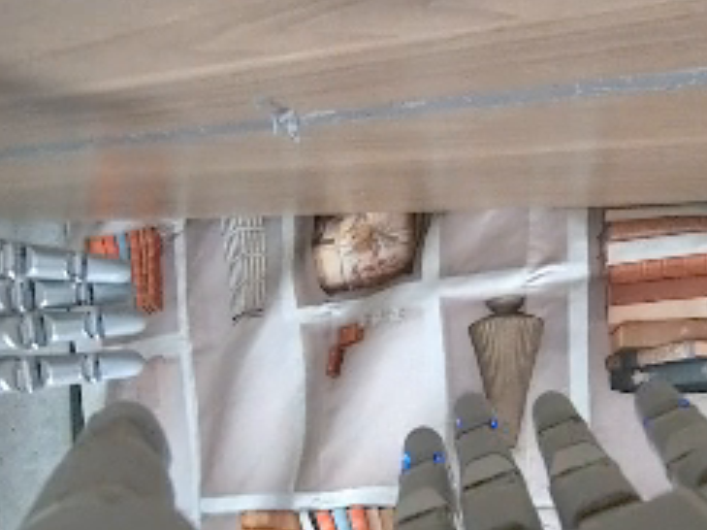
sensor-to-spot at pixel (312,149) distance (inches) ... 19.8
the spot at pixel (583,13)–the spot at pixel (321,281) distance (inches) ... 19.8
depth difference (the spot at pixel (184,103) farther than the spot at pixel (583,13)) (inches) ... 6.2
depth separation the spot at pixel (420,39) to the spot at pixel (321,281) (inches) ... 17.1
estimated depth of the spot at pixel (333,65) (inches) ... 14.0
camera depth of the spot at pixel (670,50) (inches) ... 11.8
